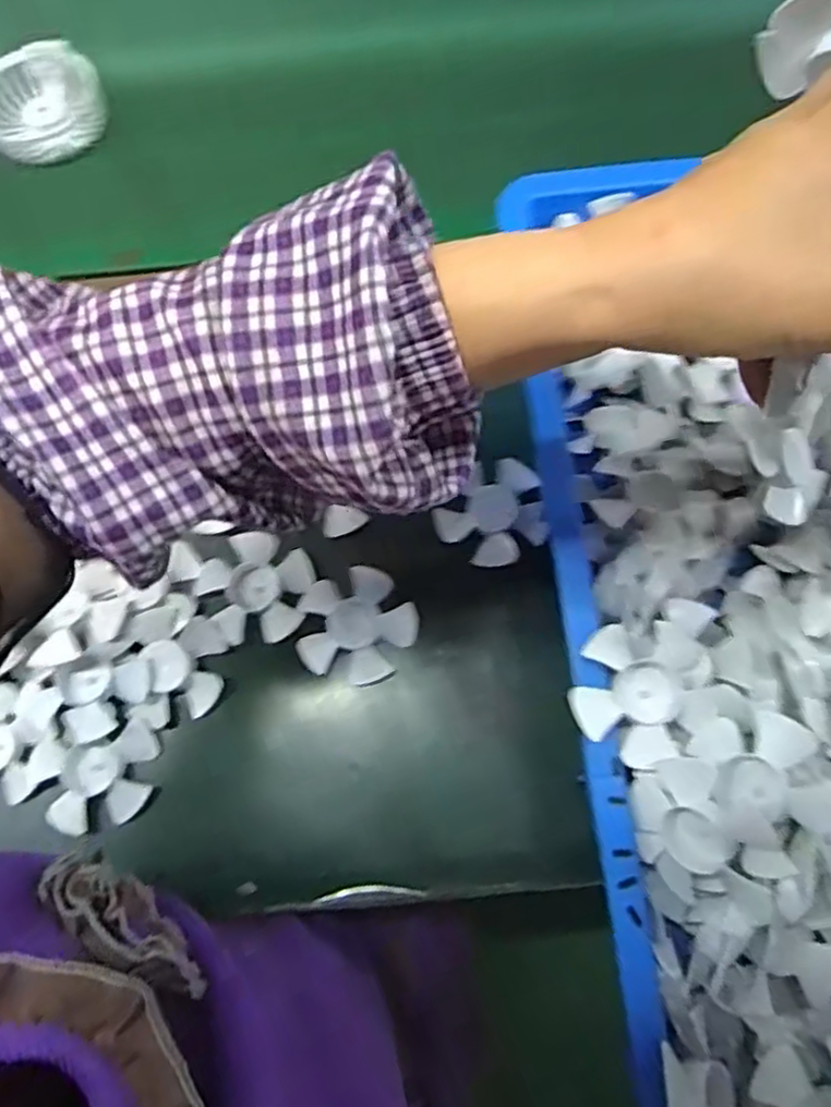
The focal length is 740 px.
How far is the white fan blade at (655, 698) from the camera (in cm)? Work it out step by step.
Edges: (570, 708), (764, 708)
Physical size ≈ 9.7 cm
Size in the image = 764 - 570 = 194 px
Depth = focal length * physical size / size in the image = 740 * 9.7 / 194 = 37.0 cm
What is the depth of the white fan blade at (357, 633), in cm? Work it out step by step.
Edges: (297, 641), (415, 641)
Physical size ≈ 7.4 cm
Size in the image = 415 - 297 = 118 px
Depth = focal length * physical size / size in the image = 740 * 7.4 / 118 = 46.4 cm
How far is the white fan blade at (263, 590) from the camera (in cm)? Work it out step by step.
Edges: (196, 581), (316, 581)
Physical size ≈ 7.5 cm
Size in the image = 316 - 196 = 120 px
Depth = focal length * physical size / size in the image = 740 * 7.5 / 120 = 46.2 cm
